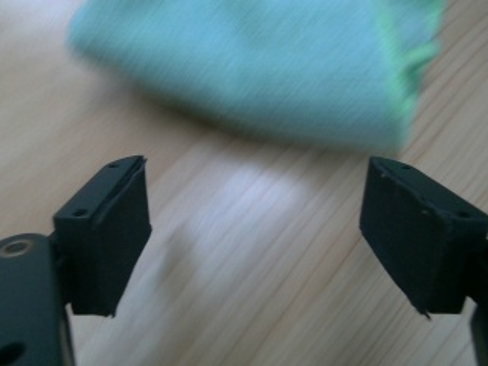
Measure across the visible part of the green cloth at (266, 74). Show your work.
Real span ≈ 13.6 cm
Edges: (124, 74), (421, 74)
Apparent span = 421 − 124 = 297 px
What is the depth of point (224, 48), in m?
0.127
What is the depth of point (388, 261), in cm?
8.9
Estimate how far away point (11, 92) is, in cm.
15.8
